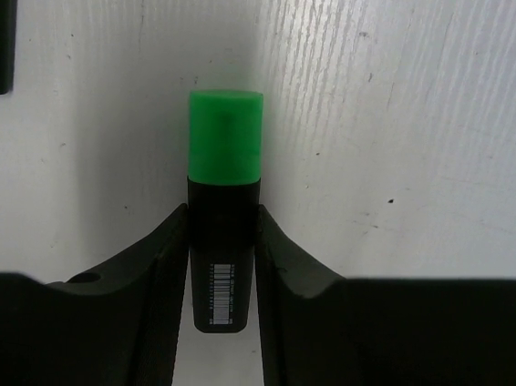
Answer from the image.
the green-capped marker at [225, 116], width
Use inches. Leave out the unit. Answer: 1.0
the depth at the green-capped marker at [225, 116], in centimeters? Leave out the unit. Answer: 11.6
